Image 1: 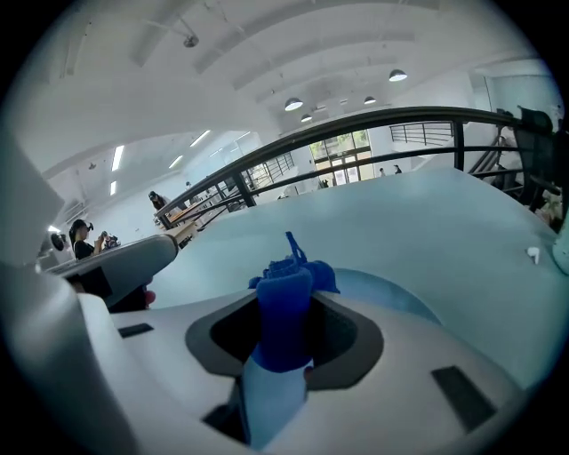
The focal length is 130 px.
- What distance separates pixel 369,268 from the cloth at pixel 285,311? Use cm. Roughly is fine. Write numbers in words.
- Sixteen centimetres
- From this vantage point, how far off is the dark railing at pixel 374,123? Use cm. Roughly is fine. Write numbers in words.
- Forty-eight centimetres
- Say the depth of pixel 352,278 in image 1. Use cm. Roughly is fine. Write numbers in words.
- Fifteen centimetres
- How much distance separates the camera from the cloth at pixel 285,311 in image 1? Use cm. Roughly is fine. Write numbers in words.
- Eight centimetres
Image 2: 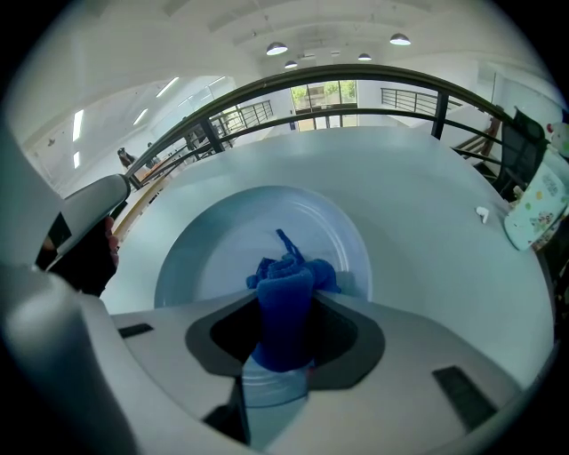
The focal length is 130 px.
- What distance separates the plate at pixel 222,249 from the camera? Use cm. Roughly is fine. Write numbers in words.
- Nineteen centimetres
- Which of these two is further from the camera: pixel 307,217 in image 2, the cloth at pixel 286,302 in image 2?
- Pixel 307,217 in image 2
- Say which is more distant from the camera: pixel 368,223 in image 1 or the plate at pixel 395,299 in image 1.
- Pixel 368,223 in image 1
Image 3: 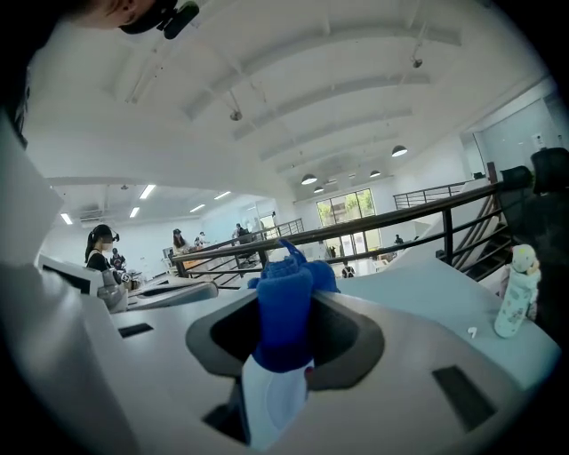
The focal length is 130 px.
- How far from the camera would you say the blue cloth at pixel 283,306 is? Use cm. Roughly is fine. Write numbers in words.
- Eight centimetres
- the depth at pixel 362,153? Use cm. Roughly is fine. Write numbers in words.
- Five hundred thirty-six centimetres
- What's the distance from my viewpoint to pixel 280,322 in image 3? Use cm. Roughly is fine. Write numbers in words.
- Eight centimetres
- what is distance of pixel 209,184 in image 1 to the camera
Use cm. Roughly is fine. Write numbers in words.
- Ninety-three centimetres
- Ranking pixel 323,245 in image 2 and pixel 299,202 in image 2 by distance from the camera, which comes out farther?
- Pixel 299,202 in image 2
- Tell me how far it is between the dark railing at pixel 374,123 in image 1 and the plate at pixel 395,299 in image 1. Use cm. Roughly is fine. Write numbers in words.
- Seventy-four centimetres
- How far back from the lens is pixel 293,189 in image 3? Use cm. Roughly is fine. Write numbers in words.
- Seven hundred fourteen centimetres
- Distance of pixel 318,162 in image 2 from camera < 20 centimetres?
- Nope
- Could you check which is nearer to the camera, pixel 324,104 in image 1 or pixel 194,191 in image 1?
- Pixel 194,191 in image 1
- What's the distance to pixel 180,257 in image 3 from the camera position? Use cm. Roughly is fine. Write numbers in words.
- One hundred fifty centimetres
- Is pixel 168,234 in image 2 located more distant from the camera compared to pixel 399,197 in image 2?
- Yep
